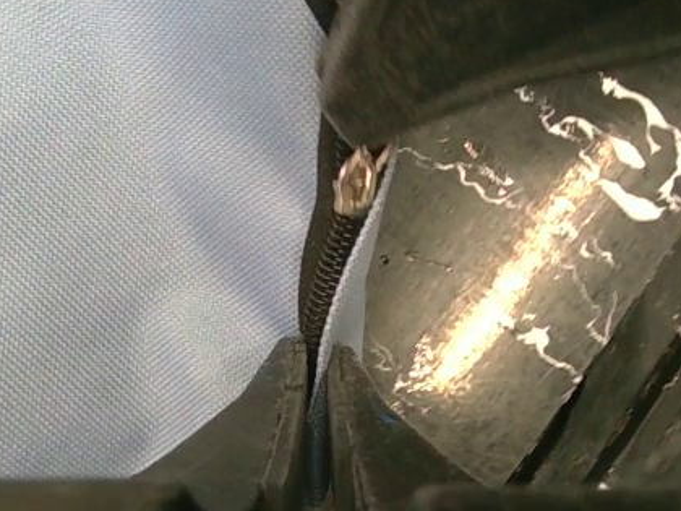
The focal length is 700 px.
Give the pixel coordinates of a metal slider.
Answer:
(355, 180)

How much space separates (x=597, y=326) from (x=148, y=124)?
0.19 m

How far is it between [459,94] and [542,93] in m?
0.18

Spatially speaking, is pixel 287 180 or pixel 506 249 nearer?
pixel 287 180

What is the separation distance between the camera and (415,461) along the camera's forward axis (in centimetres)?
8.3

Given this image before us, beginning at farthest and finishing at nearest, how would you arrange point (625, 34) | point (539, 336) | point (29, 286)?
point (539, 336) → point (29, 286) → point (625, 34)

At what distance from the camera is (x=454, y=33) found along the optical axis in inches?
3.79

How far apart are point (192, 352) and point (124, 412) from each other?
0.81 inches

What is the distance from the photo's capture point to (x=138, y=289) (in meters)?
0.16

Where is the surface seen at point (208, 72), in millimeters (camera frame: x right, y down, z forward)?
(-31, -42, 163)

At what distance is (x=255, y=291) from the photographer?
172 millimetres

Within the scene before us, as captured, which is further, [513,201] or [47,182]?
[513,201]

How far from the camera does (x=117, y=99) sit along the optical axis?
0.15 meters

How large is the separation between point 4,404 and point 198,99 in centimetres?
8.0

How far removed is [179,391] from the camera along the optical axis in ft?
0.54

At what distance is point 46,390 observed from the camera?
6.01 inches

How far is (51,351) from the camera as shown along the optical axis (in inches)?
6.00

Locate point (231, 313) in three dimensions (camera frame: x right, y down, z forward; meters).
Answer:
(-0.027, 0.014, 0.170)
